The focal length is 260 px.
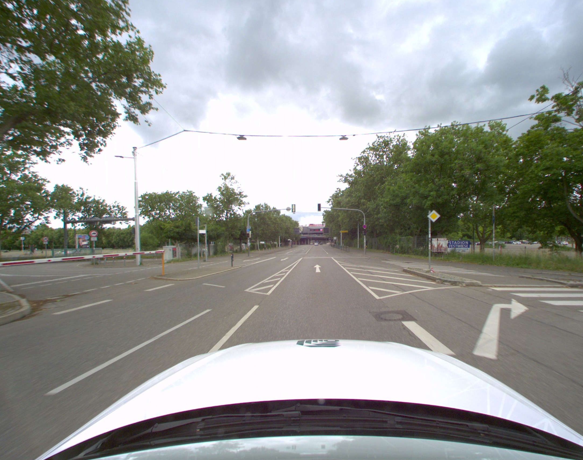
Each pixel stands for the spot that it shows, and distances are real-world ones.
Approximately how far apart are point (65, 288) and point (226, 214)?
26.0 metres

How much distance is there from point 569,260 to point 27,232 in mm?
56304

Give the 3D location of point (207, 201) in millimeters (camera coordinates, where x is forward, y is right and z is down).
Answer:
(36543, -11096, -3810)

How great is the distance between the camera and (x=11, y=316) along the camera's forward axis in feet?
20.0

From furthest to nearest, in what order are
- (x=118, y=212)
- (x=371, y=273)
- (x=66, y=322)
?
(x=118, y=212)
(x=371, y=273)
(x=66, y=322)

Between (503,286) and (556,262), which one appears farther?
(556,262)

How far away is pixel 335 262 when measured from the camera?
19.7m

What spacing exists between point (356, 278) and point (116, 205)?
46.3 meters

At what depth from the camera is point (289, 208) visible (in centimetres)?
3408

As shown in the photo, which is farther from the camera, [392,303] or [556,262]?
[556,262]

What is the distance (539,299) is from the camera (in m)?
6.50

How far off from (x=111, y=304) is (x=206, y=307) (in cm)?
292

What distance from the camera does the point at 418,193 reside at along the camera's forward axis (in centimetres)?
2199

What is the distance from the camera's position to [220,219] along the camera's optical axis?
123 ft

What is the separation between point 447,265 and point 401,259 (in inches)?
202

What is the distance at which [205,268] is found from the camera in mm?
18452

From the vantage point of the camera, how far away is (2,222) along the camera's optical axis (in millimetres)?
38146

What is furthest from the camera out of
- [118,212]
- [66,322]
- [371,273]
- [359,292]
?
[118,212]

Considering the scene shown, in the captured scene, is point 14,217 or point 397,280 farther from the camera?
point 14,217

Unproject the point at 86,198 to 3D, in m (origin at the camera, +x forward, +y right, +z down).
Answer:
(43.01, -31.02, -4.68)

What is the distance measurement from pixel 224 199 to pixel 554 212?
33.8 meters

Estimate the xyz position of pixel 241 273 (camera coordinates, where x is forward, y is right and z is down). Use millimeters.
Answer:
(14033, -2572, 2322)

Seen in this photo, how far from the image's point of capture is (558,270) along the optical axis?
13792 mm
